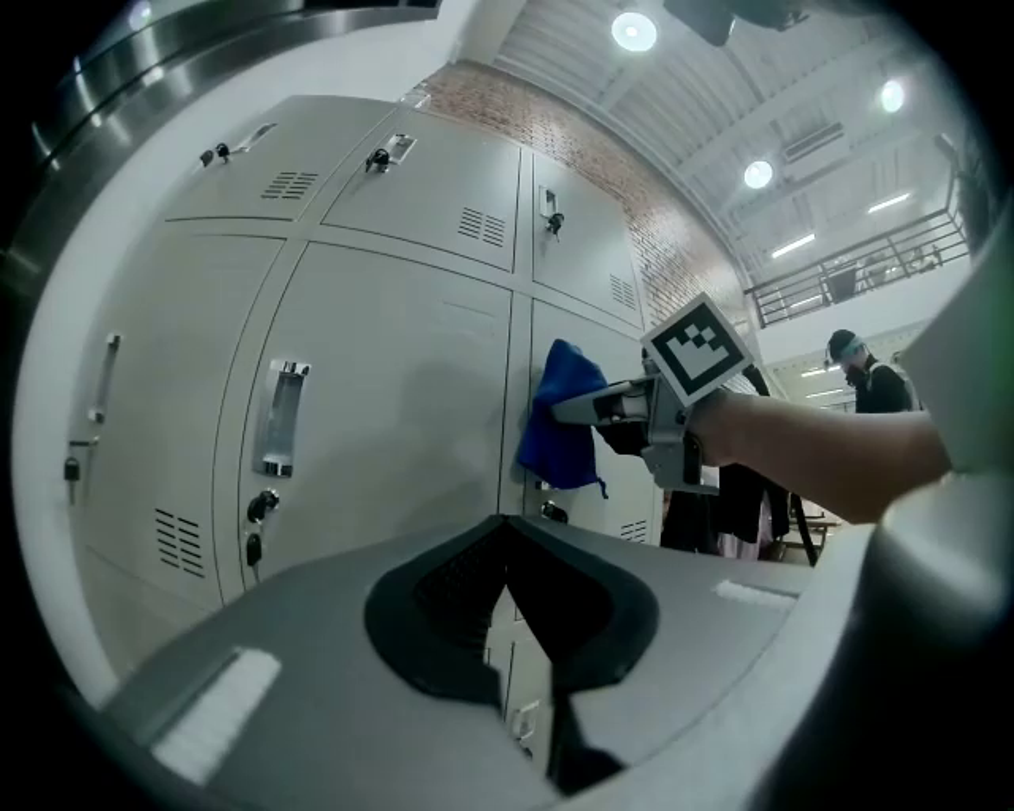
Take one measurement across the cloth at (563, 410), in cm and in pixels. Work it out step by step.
Real span ≈ 16.3 cm
Endpoints: (562, 488), (564, 340)
Span in pixels = sqrt((564 - 562)^2 + (488 - 340)^2) = 148 px
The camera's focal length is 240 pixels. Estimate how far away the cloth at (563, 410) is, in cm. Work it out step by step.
Distance = focal length * real span / span in pixels = 240 * 16.3 / 148 = 26.4 cm
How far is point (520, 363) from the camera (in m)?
0.29
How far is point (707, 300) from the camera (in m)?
0.14
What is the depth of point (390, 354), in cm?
22.6
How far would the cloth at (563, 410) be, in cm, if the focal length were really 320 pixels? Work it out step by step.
Distance = focal length * real span / span in pixels = 320 * 16.3 / 148 = 35.2 cm
